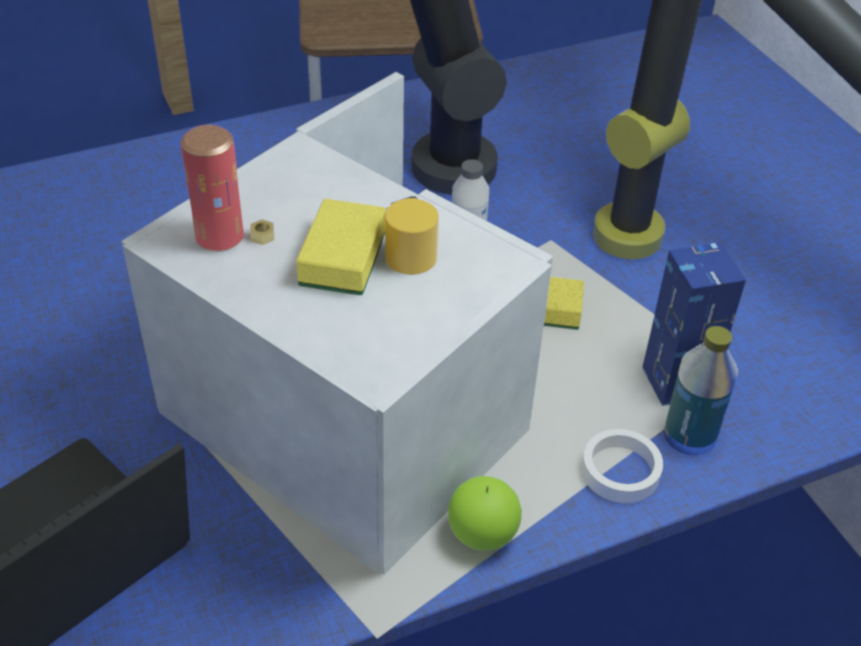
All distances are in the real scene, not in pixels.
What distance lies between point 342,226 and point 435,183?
1.846 ft

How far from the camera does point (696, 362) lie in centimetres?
131.3

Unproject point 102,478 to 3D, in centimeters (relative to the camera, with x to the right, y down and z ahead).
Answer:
(-38.9, 18.4, 133.3)

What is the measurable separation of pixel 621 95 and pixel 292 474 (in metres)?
1.031

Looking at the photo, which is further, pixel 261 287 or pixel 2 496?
pixel 2 496

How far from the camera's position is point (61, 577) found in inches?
43.92

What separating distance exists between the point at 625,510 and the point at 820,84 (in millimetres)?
1007

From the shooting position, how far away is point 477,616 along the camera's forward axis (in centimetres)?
210.6

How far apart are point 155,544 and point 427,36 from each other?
801 mm

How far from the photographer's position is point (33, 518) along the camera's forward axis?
128.9 centimetres

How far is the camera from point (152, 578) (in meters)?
1.251

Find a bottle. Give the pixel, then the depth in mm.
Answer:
(701, 394), 1321 mm

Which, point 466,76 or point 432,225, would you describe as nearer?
point 432,225

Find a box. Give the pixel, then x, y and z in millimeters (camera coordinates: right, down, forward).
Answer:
(689, 309), at (307, -15, 1333)

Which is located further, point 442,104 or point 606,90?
point 606,90

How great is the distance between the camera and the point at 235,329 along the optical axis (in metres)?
1.165

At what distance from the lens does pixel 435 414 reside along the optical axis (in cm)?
116.7

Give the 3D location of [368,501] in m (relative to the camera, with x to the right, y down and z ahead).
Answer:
(-0.065, 0.187, 1.180)

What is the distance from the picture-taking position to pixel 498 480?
4.171 ft
